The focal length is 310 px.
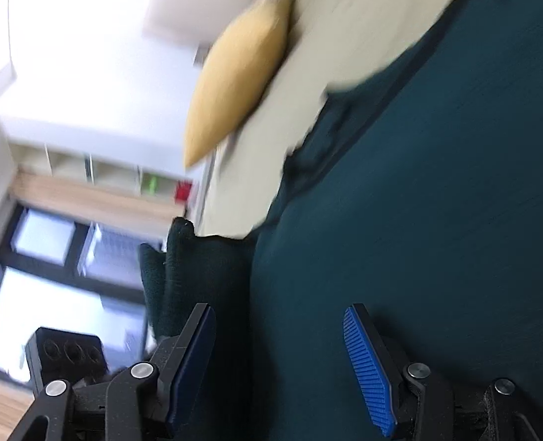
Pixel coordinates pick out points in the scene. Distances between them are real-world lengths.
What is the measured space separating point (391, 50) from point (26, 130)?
9.462ft

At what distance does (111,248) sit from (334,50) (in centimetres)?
295.3

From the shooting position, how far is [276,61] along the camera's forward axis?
485 millimetres

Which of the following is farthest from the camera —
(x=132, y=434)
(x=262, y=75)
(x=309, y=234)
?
(x=262, y=75)

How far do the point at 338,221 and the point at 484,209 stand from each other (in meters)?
0.089

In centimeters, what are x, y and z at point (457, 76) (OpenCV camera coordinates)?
(8.5, -6.7, 11.0)

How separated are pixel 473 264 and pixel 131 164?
2596 millimetres

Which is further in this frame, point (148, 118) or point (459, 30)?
point (148, 118)

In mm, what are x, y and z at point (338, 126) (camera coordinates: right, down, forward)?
(47, -67, 204)

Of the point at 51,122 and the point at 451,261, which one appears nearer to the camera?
the point at 451,261

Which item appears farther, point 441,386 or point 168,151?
point 168,151

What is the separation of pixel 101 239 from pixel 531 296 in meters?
3.180

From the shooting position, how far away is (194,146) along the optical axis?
2.276 feet

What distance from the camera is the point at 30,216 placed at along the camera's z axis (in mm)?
2545

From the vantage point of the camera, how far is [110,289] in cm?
259.1

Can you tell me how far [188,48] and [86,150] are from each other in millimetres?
1215

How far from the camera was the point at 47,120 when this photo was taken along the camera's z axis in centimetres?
185.3

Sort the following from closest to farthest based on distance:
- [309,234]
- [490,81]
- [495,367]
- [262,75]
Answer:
[495,367] → [490,81] → [309,234] → [262,75]

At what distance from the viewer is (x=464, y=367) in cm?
7.8

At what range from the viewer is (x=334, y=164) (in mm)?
199

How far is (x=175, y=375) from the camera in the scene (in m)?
0.071

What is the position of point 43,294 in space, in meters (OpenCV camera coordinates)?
(-2.300, 0.705, 2.355)

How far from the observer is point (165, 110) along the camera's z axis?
2.119 m
